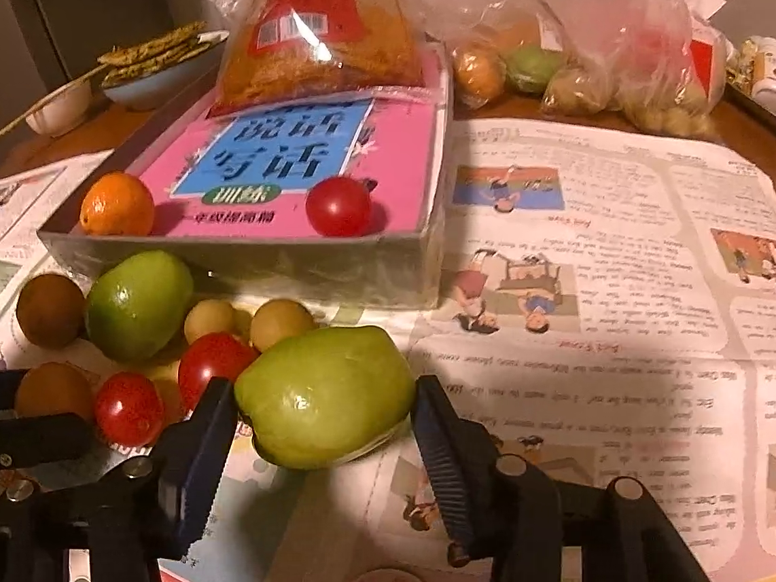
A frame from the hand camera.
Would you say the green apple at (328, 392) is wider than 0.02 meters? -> yep
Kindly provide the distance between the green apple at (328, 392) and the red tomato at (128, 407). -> Just about 8.2 centimeters.
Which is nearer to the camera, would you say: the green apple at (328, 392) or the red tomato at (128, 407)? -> It looks like the green apple is nearer.
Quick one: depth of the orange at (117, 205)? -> The depth is 19.7 centimeters.
